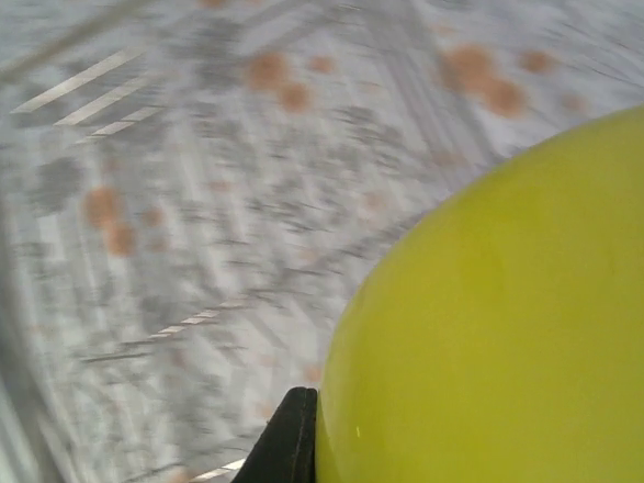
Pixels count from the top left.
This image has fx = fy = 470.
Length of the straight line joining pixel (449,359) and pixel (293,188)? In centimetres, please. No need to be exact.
33 cm.
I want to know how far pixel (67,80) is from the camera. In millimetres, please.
481 mm.
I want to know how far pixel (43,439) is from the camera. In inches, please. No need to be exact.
16 in.
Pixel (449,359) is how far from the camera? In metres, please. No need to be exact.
0.07 m.
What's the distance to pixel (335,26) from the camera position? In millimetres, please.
419 mm.
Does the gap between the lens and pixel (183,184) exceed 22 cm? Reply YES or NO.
YES.
